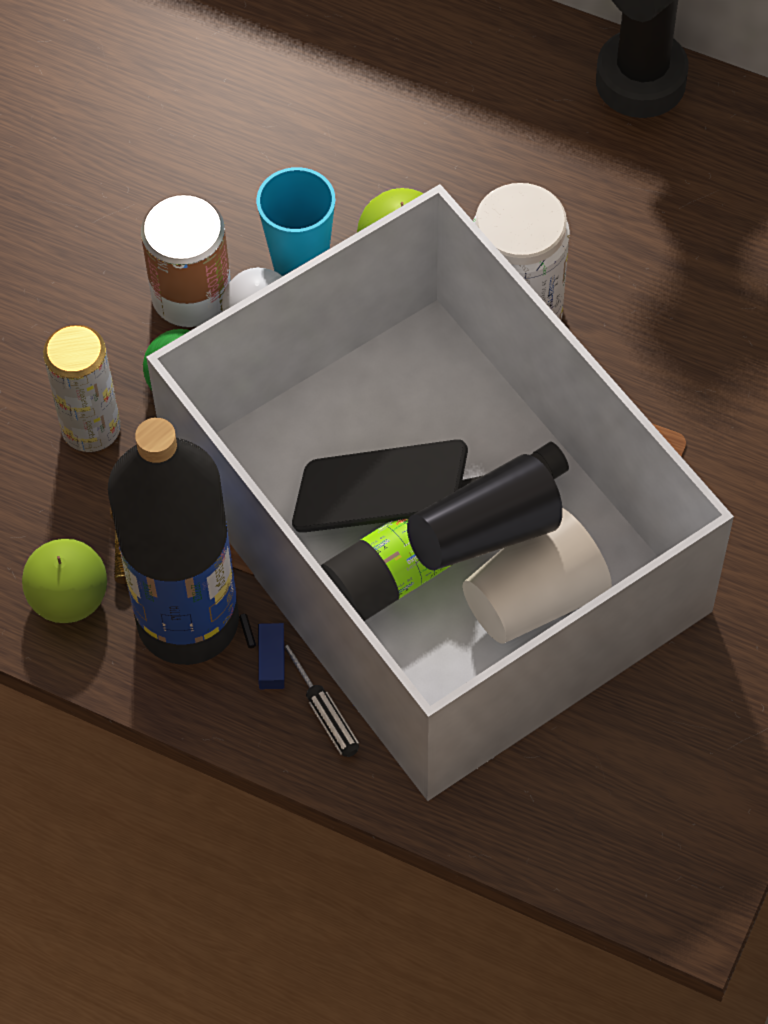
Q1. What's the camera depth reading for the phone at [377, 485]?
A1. about 2.22 m

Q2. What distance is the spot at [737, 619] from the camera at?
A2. about 2.21 m

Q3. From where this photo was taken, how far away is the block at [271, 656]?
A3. about 2.18 m

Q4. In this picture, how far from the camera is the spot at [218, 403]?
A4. about 2.26 m

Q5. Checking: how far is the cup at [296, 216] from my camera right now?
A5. about 2.36 m

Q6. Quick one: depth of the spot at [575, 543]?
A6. about 2.15 m

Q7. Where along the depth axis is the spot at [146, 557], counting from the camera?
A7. about 2.03 m

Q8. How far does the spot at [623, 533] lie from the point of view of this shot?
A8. about 2.25 m

